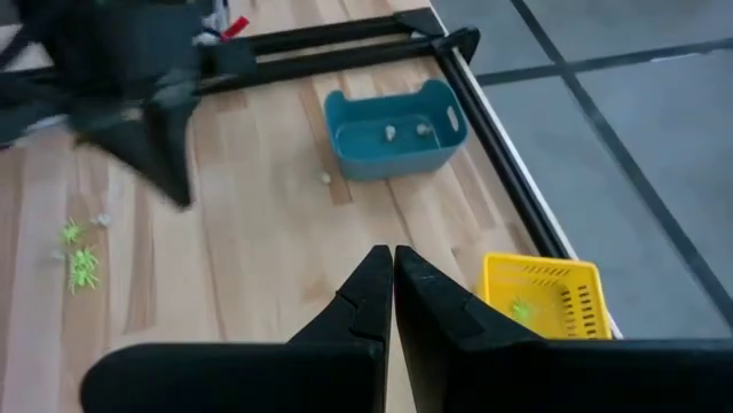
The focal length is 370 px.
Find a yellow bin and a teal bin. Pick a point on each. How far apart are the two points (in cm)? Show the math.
Yellow bin: at (543, 290), depth ≈ 39.1 cm
Teal bin: at (397, 133), depth ≈ 47.6 cm
Offset in the image plane ≈ 23.2 cm
Depth offset = 47.6 - 39.1 = 8.5 cm
Straight-line distance = sqrt(offset in the image plane^2 + depth offset^2) = sqrt(23.2^2 + 8.5^2) = 24.7 cm
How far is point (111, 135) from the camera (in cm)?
22.3
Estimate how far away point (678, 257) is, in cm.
137.1
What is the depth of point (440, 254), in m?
0.41
